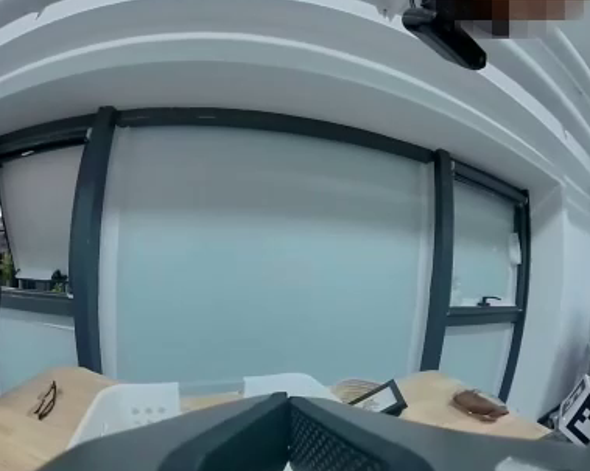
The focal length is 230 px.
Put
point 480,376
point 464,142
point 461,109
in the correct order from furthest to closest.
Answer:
point 480,376 > point 464,142 > point 461,109

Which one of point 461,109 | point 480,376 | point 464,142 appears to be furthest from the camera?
point 480,376

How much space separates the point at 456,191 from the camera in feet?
4.160

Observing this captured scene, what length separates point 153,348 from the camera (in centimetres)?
88.6

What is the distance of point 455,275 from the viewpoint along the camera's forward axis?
120.2cm

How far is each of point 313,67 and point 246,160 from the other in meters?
0.486

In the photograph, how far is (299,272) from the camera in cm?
105.7

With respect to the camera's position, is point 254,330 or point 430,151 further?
point 430,151

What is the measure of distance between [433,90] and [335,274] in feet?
3.138

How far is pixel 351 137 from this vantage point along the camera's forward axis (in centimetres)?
114.9

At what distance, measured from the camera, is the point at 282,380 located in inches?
10.18

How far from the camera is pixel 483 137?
0.981m

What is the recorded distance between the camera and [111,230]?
0.916m

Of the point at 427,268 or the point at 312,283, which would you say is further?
the point at 427,268

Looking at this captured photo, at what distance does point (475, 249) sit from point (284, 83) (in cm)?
137.6

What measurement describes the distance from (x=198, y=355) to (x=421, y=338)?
3.816 feet

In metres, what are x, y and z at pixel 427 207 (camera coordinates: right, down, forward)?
(0.736, -0.176, 1.244)

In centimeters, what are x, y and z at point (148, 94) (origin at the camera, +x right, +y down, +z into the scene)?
(-60.8, -63.4, 86.5)

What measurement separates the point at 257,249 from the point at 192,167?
1.598 feet

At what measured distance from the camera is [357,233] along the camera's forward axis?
1.137 m

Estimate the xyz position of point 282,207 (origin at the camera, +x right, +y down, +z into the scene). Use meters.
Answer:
(-0.056, -0.129, 1.082)

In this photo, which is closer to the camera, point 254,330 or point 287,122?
point 254,330

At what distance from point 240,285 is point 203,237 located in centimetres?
27.1
